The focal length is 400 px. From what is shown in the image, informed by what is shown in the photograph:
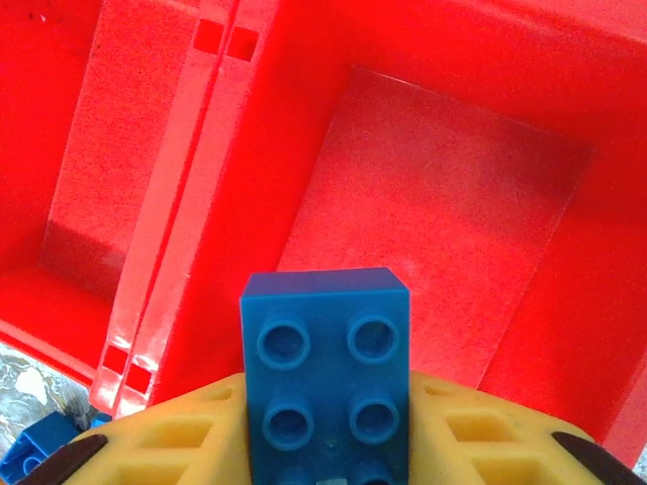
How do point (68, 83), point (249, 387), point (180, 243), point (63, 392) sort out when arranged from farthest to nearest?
point (63, 392) > point (68, 83) > point (180, 243) > point (249, 387)

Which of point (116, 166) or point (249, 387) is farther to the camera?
point (116, 166)

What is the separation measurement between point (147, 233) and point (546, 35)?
0.103m

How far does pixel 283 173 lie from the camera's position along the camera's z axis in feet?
0.435

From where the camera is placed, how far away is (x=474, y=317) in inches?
6.27

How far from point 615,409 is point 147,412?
0.320 feet

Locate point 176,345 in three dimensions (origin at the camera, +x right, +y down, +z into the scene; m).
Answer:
(-0.040, 0.027, 0.105)

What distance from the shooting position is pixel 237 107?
0.092m

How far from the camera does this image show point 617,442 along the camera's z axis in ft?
0.278

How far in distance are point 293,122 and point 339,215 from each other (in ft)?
0.170

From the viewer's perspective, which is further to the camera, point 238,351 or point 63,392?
point 63,392

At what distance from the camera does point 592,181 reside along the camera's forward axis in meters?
0.133

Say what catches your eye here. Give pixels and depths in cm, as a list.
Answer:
- blue lego brick [326, 373]: 7.5 cm

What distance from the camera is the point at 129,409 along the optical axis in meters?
0.107

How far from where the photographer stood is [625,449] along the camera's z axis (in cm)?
8.4

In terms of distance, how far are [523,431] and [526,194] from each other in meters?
0.109

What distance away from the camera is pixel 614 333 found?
95 mm

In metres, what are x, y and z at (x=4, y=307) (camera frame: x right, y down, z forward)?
(-0.136, 0.028, 0.166)
